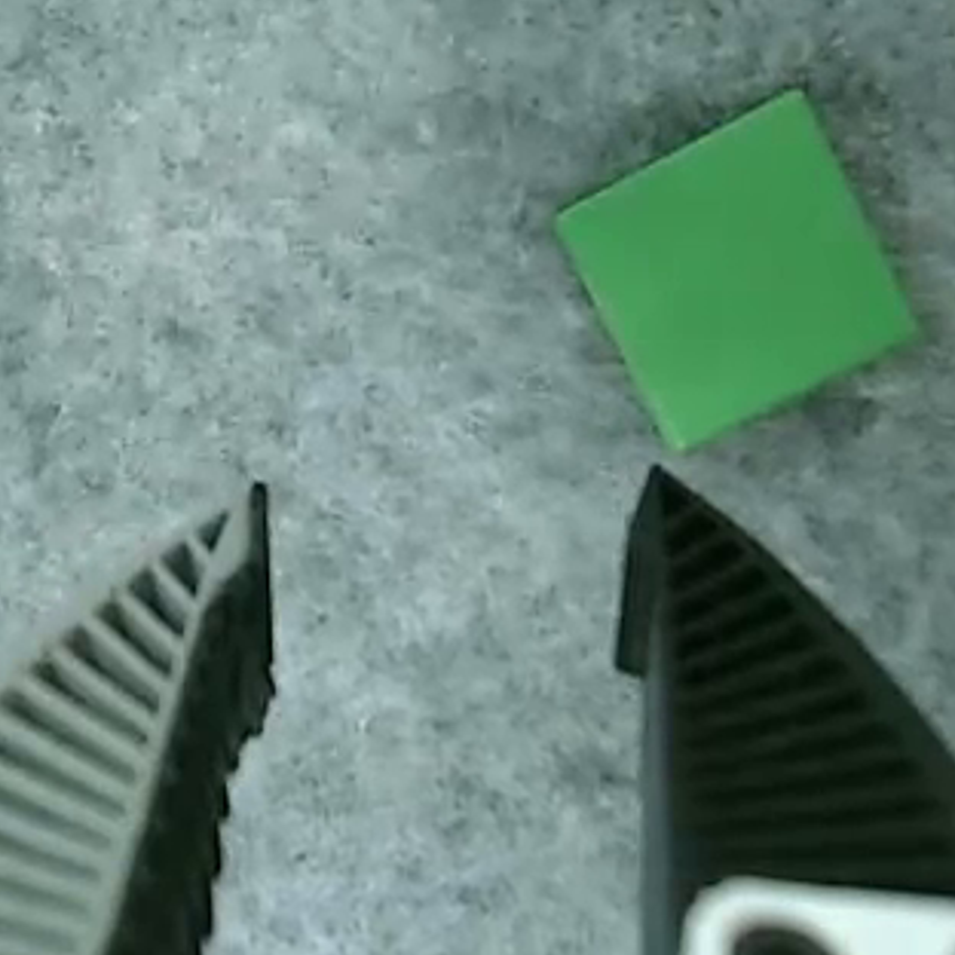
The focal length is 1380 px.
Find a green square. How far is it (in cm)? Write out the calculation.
Location: (739, 277)
Edges: (612, 335), (861, 211)
Apparent size = √((861 − 612)² + (335 − 211)²) = 278 px
Actual size ≈ 3.6 cm
Depth = focal length × actual size ÷ apparent size = 1380 × 3.6 ÷ 278 = 17.9 cm
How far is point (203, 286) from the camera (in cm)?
19.1
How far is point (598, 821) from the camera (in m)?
0.20
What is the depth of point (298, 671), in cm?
19.5
